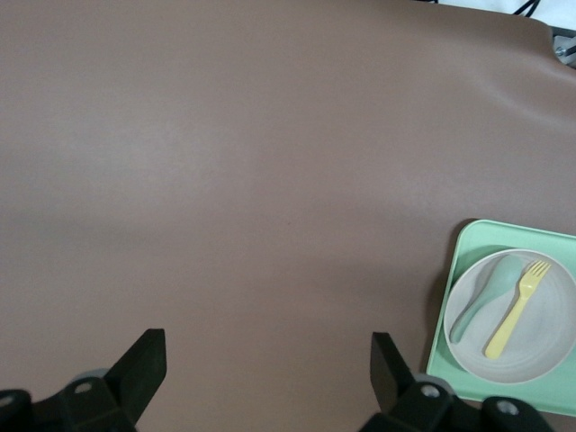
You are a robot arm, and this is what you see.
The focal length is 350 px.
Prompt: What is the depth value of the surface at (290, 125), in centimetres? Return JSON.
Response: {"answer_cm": 47.4}

